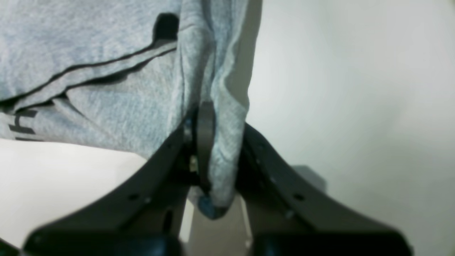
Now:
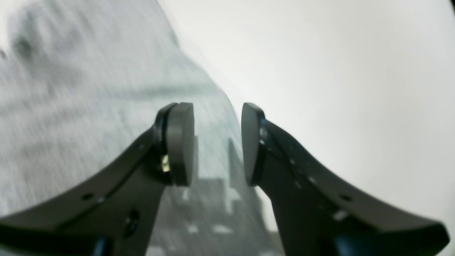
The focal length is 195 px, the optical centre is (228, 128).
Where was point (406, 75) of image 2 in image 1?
out of view
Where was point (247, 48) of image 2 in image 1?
out of view
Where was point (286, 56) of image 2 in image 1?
out of view
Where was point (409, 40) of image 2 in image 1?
out of view
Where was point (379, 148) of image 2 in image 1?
out of view
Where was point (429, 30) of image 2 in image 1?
out of view
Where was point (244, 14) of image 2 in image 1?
out of view
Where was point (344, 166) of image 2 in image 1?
out of view
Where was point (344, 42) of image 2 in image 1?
out of view
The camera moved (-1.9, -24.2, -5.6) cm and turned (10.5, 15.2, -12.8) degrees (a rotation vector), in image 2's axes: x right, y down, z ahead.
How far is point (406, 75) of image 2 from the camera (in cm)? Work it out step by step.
Same point in image 1: out of view, so can't triangulate
Depth by eye ≈ 21.8 cm
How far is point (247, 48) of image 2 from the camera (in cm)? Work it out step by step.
Same point in image 1: out of view, so can't triangulate
Depth by eye ≈ 20.8 cm
